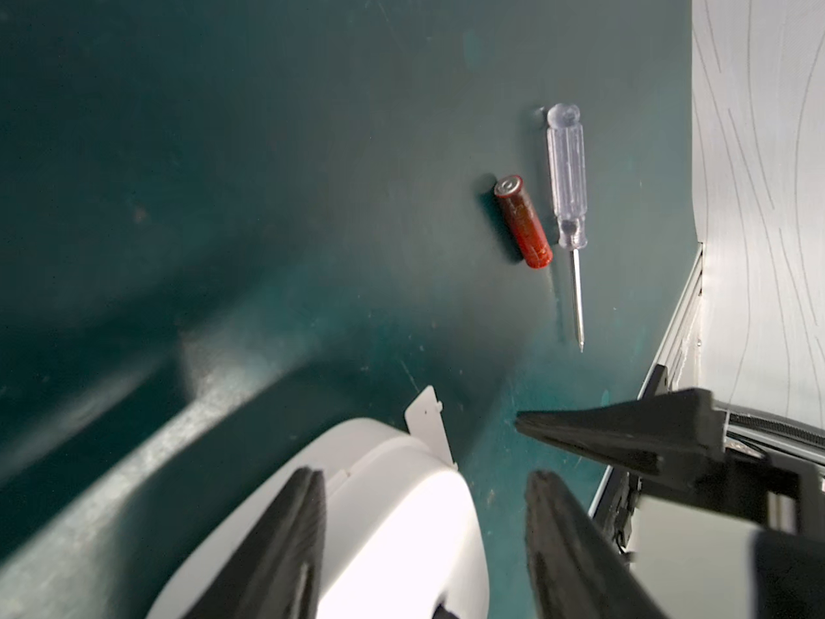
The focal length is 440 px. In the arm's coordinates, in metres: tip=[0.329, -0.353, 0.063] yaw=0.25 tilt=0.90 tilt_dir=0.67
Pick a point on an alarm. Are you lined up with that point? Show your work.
Alarm: pixel (389, 519)
Going straight down, the gripper lands at: (296, 416)
Error right in the picture ≈ 0.001 m
Error up in the picture ≈ -0.013 m
Picture right, in the arm's axes = (cos(yaw), sin(yaw)) = (cos(0.25), sin(0.25)) = (0.969, 0.247)
Picture up, in the arm's axes = (-sin(yaw), cos(yaw)) = (-0.247, 0.969)
Move = error right × picture right + error up × picture up = 0.001 × (0.969, 0.247) + (-0.013) × (-0.247, 0.969) = (0.004, -0.012) m
Target = tip + move = (0.329, -0.353) + (0.004, -0.012) = (0.333, -0.365) m
Length of the move = √(0.004² + (-0.012)²) = 0.013 m
Lined up (within 0.02 m)? 0.013 < 0.02, so yes
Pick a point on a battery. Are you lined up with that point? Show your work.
Battery: pixel (524, 220)
Going straight down, the gripper lands at: (296, 416)
Error right in the picture ≈ 0.112 m
Error up in the picture ≈ 0.048 m
Picture right, in the arm's axes = (cos(yaw), sin(yaw)) = (cos(0.25), sin(0.25)) = (0.969, 0.247)
Picture up, in the arm's axes = (-sin(yaw), cos(yaw)) = (-0.247, 0.969)
Move = error right × picture right + error up × picture up = 0.112 × (0.969, 0.247) + 0.048 × (-0.247, 0.969) = (0.097, 0.074) m
Target = tip + move = (0.329, -0.353) + (0.097, 0.074) = (0.426, -0.279) m
Length of the move = √(0.097² + 0.074²) = 0.122 m
Lined up (within 0.02 m)? 0.122 ≥ 0.02, so no
